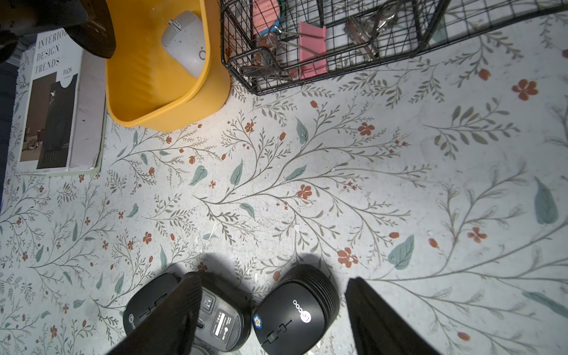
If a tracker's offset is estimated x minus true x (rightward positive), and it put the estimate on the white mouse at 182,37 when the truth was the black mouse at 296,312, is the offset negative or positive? Negative.
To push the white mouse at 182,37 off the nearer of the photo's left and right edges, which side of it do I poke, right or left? Right.
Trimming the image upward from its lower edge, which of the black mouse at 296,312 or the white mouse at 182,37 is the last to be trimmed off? The white mouse.
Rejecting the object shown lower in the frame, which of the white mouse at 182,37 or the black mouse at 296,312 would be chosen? The white mouse.
